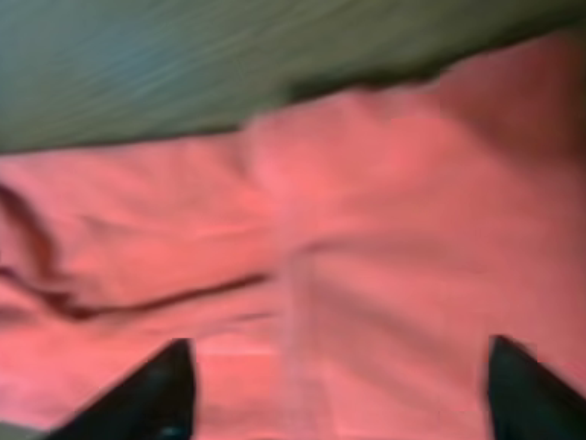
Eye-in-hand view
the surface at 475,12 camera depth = 19.1 centimetres
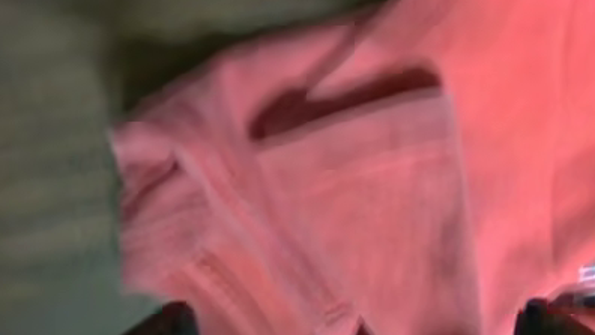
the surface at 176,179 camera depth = 16.4 centimetres
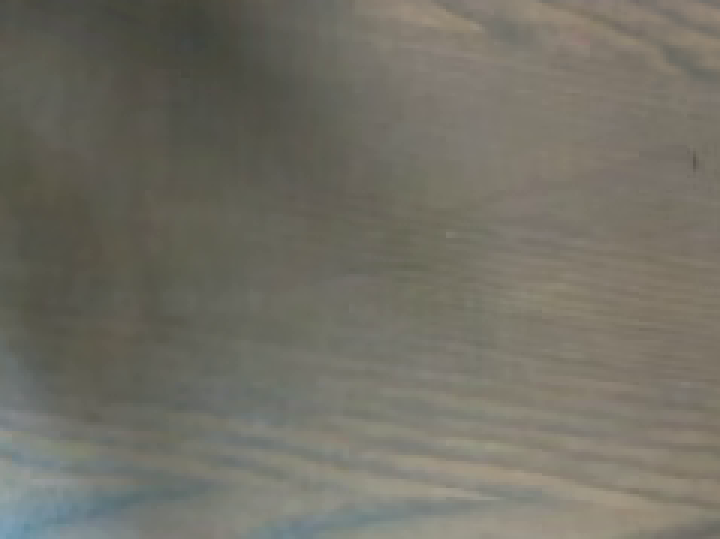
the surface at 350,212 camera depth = 36.7 centimetres
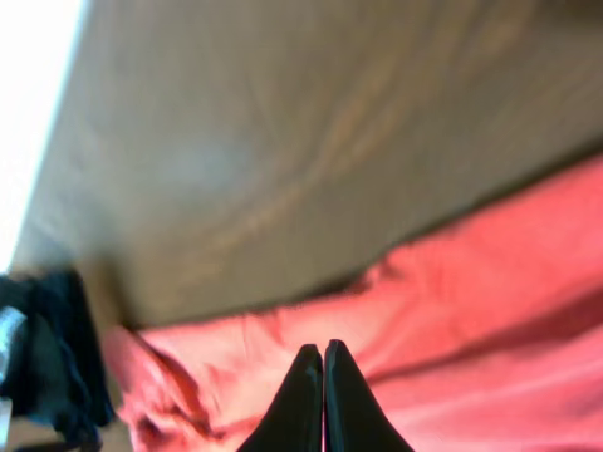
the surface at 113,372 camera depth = 62.4 centimetres
